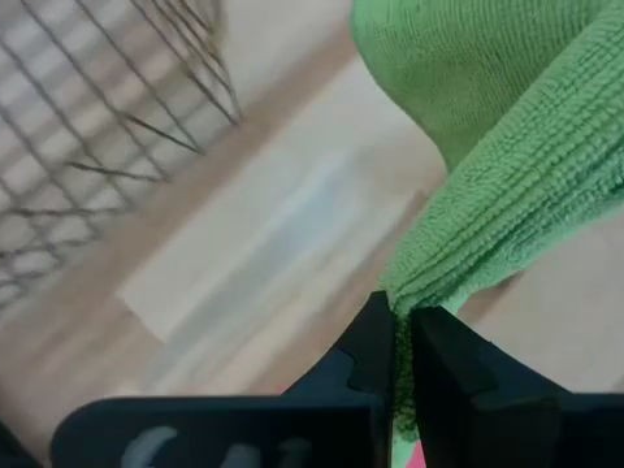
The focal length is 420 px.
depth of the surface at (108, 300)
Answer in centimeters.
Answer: approximately 28.5cm
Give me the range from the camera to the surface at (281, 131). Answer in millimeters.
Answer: approximately 278mm
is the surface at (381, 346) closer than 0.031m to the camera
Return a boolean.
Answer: false
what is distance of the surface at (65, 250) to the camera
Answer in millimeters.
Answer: approximately 291mm
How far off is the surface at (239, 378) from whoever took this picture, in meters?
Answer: approximately 0.270m
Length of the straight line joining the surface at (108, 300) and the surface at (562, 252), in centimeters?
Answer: approximately 29.1cm
